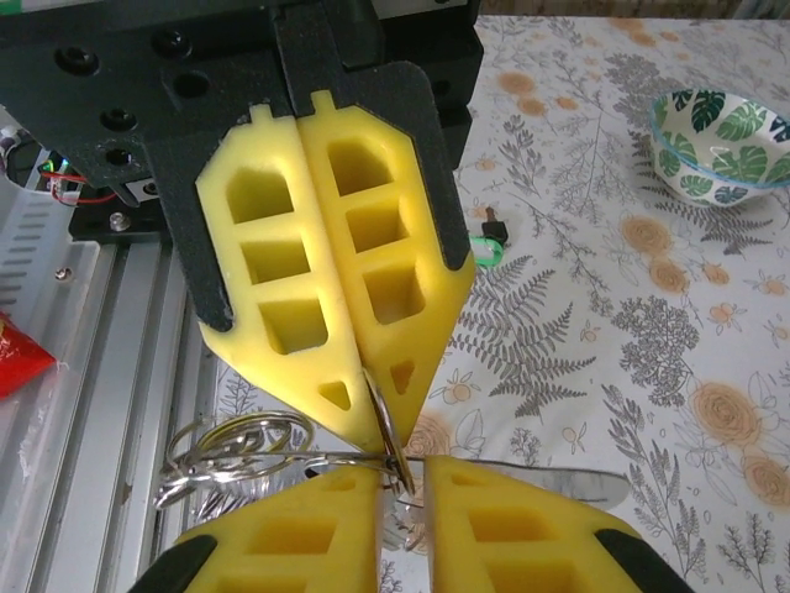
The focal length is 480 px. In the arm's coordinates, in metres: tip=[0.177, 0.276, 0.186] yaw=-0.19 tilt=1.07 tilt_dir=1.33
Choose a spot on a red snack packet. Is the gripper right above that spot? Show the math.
Red snack packet: pixel (22, 358)
Going straight down, the gripper lands at: (368, 580)
Gap right in the picture ≈ -0.197 m
Gap up in the picture ≈ 0.106 m
Picture right, in the arm's axes = (cos(yaw), sin(yaw)) = (cos(-0.19), sin(-0.19)) = (0.982, -0.189)
Picture up, in the arm's axes = (-sin(yaw), cos(yaw)) = (0.189, 0.982)
Move = gap right × picture right + gap up × picture up = -0.197 × (0.982, -0.189) + 0.106 × (0.189, 0.982) = (-0.173, 0.141) m
Target = tip + move = (0.177, 0.276) + (-0.173, 0.141) = (0.004, 0.417) m
Distance to move = √((-0.173)² + 0.141²) = 0.223 m
Lined up (within 0.02 m)? 0.223 ≥ 0.02, so no
